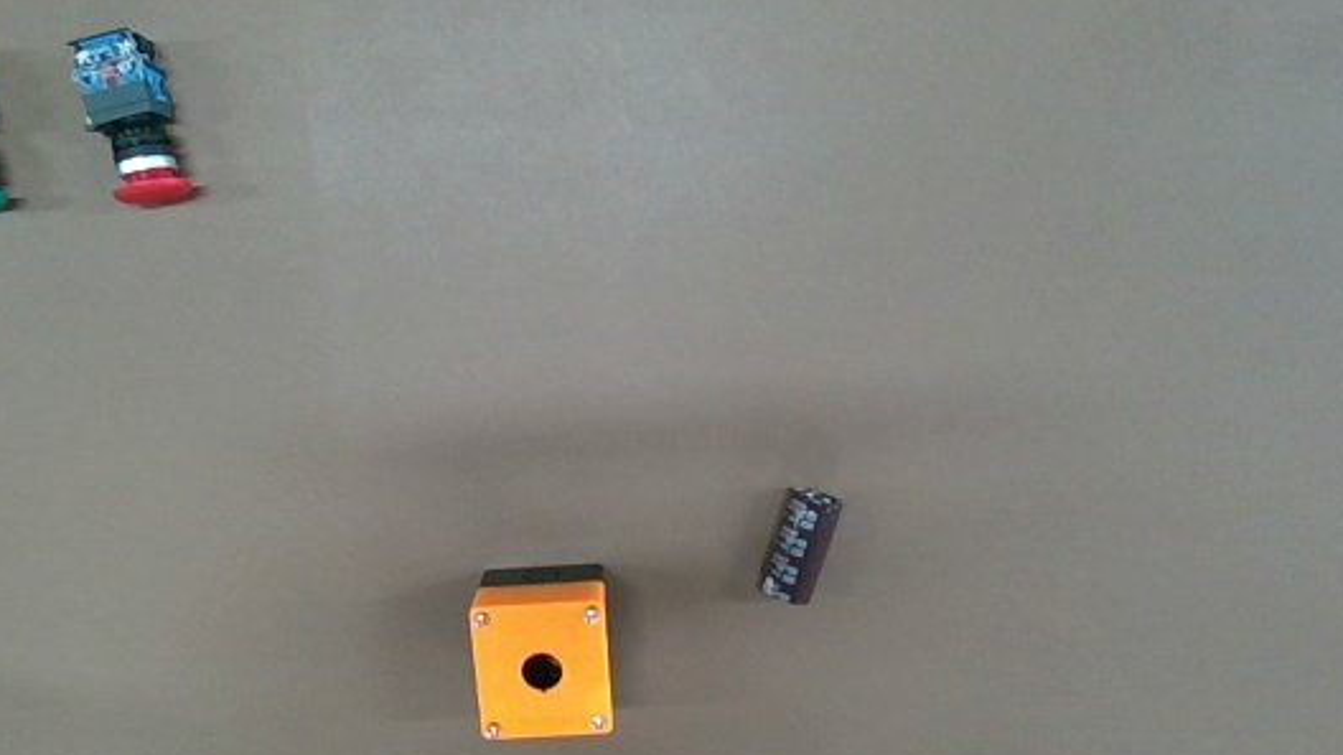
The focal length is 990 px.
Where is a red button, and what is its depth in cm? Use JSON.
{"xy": [153, 120], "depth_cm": 49.7}
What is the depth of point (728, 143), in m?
0.514
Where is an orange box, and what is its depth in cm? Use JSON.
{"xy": [540, 659], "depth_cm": 54.0}
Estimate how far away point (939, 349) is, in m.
0.543
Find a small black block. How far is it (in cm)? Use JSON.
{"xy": [799, 550], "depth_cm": 54.7}
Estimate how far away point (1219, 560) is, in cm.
57.7
